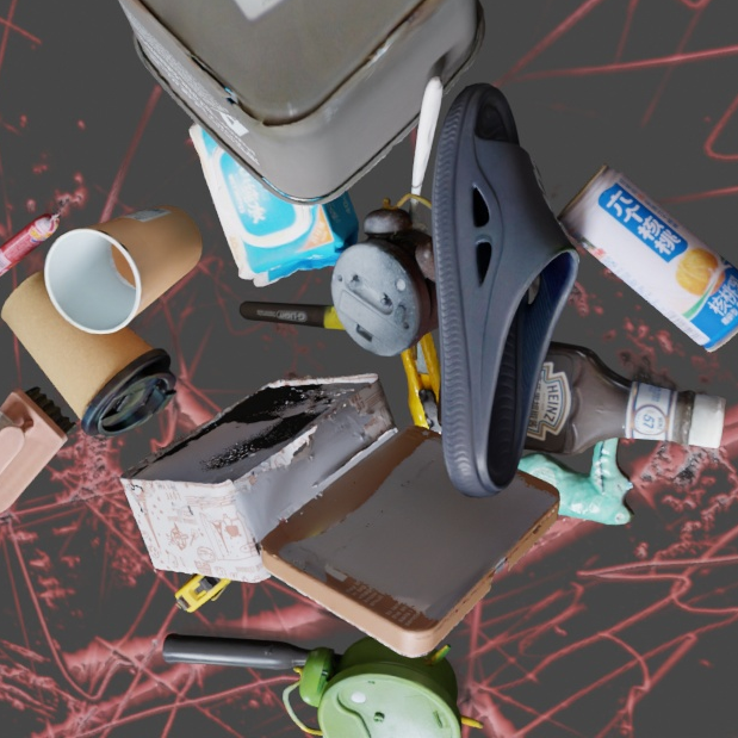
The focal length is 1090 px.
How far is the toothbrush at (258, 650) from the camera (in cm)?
96.4
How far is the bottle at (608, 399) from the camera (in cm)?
77.7
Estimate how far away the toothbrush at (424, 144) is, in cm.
72.6
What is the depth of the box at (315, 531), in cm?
76.2
